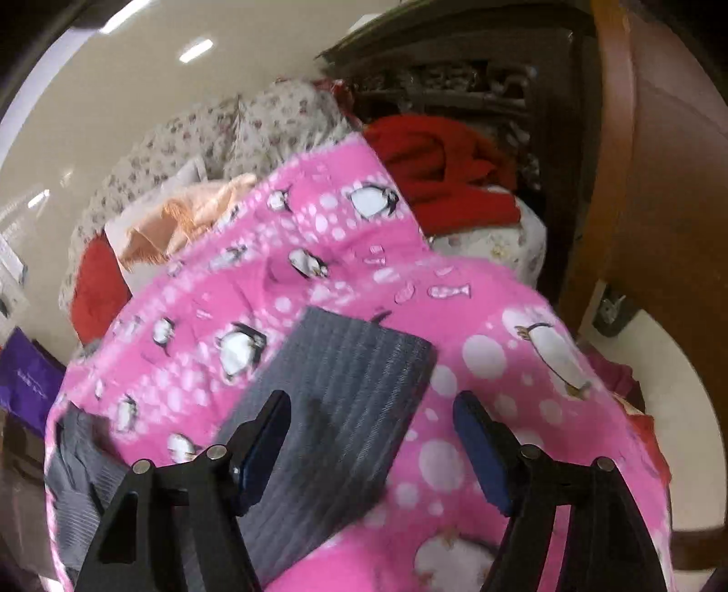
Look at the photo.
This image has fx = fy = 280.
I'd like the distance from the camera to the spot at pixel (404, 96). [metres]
0.512
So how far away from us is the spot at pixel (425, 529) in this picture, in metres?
0.106
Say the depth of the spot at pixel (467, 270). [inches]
6.9
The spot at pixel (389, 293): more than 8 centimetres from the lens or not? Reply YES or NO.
YES
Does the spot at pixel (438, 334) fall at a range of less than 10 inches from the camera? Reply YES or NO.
YES
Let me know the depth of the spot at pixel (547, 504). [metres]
0.045
